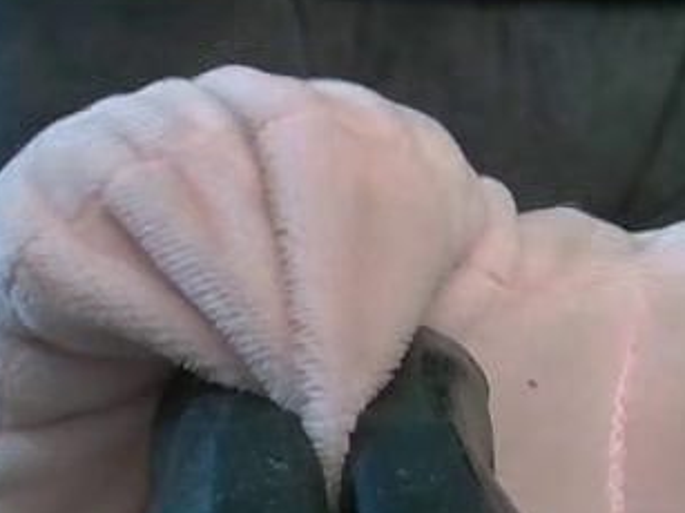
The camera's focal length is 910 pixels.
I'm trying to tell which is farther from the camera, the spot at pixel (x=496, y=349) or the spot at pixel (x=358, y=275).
I think the spot at pixel (x=496, y=349).

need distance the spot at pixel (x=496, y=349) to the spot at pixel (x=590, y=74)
Approximately 64.4cm.

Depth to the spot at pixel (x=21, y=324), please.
9.3cm from the camera.

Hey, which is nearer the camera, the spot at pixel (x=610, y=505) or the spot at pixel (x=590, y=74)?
Should be the spot at pixel (x=610, y=505).

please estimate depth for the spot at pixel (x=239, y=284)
Estimated at 7.9cm.

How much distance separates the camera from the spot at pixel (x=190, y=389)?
Approximately 8.2cm.

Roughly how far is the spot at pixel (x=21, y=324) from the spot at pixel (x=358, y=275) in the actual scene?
It's about 3.7cm.

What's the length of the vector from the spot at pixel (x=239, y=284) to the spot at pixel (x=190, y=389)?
It's about 1.2cm.

